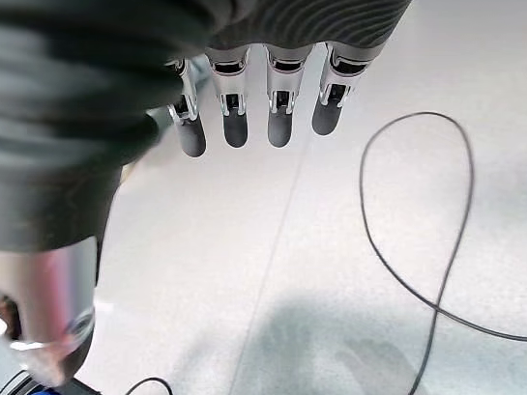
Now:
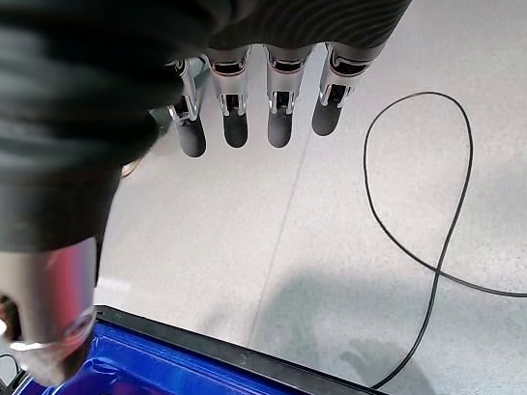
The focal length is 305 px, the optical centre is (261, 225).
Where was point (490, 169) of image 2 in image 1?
[492, 197]
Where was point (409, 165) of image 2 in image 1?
[406, 189]
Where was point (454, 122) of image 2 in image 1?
[455, 144]
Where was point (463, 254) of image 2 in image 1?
[464, 290]
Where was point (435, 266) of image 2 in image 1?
[434, 301]
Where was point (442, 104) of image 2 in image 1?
[441, 125]
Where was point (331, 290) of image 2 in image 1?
[323, 322]
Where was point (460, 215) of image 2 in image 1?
[461, 247]
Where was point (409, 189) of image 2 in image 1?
[406, 215]
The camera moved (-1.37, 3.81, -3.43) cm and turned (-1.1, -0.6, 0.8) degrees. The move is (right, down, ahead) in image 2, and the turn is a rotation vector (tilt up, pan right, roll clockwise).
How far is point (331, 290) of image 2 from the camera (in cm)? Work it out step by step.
Match in image 1: (323, 322)
Lens distortion: small
With the camera's turn undone = (323, 322) rotated by (1.1, 0.6, -0.8) degrees = (327, 315)
Parallax in y = 315 - 290 = 25 px
Pixels from centre = 315 - 225 = 90 px
Depth = (focal length · move down - pixels from centre · move ahead) / parallax = (305 · 3.81 - 90 · (-3.43)) / 25 = (1162.05 - (-308.7)) / 25 = 1470.75 / 25 = 58.8 cm
